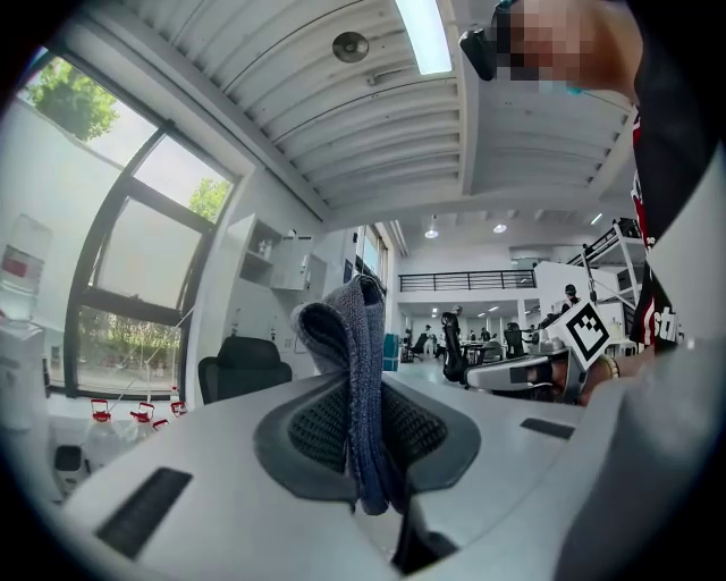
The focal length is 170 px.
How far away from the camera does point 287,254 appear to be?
4.008ft

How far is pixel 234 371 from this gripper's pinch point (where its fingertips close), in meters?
1.045

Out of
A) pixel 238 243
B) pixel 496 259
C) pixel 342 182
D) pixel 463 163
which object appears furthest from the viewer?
pixel 496 259

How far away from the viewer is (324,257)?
259.1cm

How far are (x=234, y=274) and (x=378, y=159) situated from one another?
5.953 ft

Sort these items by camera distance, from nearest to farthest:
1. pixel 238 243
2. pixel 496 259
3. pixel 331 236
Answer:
pixel 238 243
pixel 331 236
pixel 496 259

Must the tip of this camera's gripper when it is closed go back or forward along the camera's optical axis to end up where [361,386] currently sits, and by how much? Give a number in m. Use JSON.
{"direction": "back", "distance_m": 0.022}

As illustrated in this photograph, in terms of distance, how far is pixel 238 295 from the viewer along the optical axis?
0.913 m

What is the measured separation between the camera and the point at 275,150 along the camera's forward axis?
57.08 inches

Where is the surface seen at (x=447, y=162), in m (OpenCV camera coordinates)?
(0.959, -1.403, 1.556)

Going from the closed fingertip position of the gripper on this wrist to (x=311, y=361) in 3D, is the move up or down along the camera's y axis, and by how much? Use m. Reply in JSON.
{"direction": "down", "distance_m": 0.630}

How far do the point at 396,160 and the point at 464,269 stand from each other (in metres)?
6.294

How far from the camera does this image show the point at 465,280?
6.804 meters

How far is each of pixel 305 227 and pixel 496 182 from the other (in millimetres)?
2479

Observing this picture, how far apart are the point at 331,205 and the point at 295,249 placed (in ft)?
5.085

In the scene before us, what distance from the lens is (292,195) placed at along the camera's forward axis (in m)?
1.917

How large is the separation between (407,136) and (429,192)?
28.24 inches

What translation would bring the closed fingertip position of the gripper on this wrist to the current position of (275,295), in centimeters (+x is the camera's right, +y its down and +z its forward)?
(-63.3, -0.3, 107.1)

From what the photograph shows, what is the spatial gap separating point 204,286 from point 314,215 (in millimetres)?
1734

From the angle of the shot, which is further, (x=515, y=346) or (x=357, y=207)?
(x=515, y=346)

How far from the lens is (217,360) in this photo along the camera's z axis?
0.705 metres

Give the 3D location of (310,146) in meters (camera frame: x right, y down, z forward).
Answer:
(-0.544, -1.520, 1.505)

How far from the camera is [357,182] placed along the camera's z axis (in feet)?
6.546

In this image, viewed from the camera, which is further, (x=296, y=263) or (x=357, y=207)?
(x=357, y=207)

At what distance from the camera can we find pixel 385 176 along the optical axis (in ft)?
6.064

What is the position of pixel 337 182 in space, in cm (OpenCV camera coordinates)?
(-30.7, -138.2, 202.1)

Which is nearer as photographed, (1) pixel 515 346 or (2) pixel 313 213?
(2) pixel 313 213
